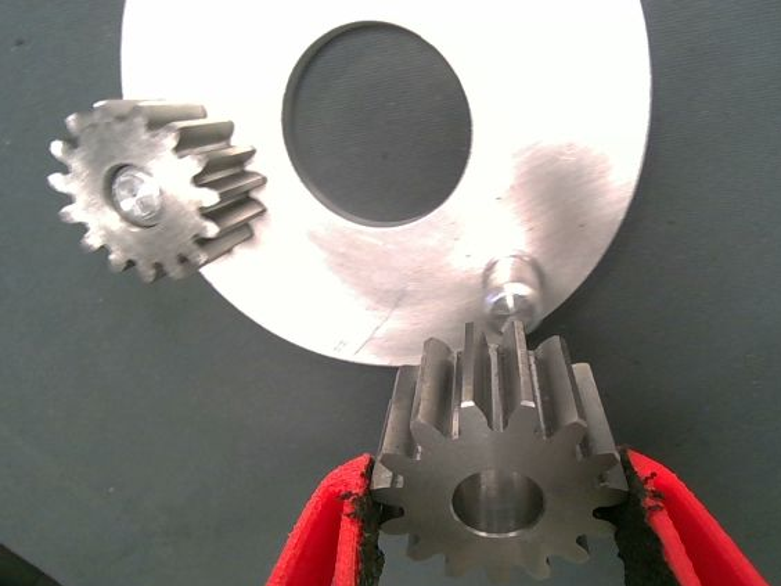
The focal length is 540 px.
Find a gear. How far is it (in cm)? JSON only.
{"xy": [496, 464], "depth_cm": 8.3}
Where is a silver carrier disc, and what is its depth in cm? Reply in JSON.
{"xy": [551, 75], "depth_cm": 12.7}
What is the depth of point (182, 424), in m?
0.192
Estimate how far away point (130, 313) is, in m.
0.175
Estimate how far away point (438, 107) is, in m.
0.138
